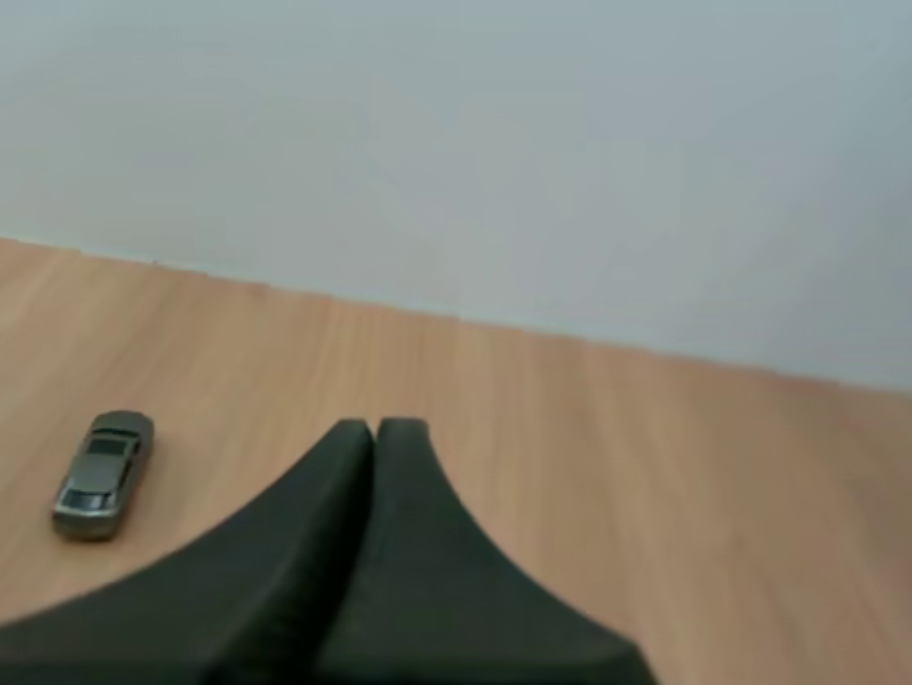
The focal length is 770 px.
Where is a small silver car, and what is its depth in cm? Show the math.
Pixel: (115, 451)
Opposite edges: (73, 462), (135, 488)
Size in pixels = √((135 - 73)² + (488 - 462)²) = 67 px
True size ≈ 2.6 cm
Distance from the camera = focal length · true size / size in pixels = 770 · 2.6 / 67 = 29.9 cm
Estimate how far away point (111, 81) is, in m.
0.450
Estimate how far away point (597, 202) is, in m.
0.472
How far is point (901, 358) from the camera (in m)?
0.513
